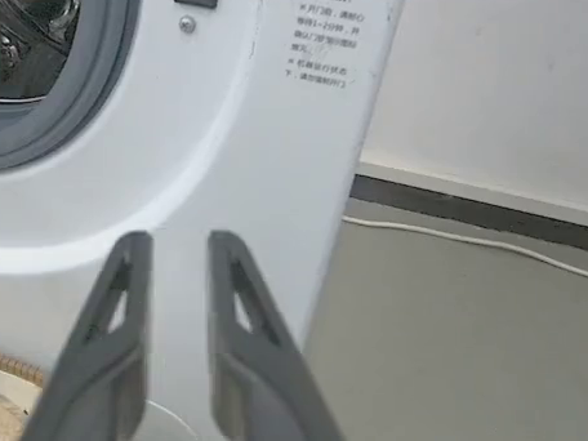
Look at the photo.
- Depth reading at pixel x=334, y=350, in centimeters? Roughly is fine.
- 78 centimeters.
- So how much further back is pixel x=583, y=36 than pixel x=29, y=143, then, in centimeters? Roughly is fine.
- 42 centimeters.
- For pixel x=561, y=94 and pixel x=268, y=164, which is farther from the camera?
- Pixel x=561, y=94.
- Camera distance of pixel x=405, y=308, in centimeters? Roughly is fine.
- 85 centimeters.
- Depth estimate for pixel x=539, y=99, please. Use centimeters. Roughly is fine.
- 87 centimeters.
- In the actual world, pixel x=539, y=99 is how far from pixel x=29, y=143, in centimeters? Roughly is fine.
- 68 centimeters.
